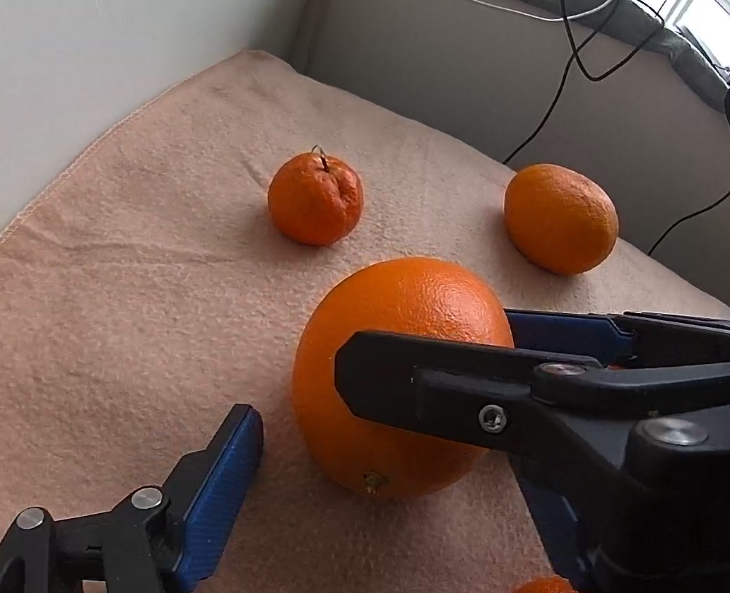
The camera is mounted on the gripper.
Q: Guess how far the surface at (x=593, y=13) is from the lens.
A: 31.5 cm
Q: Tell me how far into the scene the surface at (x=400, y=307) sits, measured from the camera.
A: 10.8 cm
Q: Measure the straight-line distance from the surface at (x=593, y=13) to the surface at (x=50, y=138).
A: 44.7 cm
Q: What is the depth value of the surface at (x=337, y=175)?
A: 17.6 cm
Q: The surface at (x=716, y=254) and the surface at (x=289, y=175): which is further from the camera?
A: the surface at (x=716, y=254)
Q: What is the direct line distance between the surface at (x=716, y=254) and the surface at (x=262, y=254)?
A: 60.2 cm
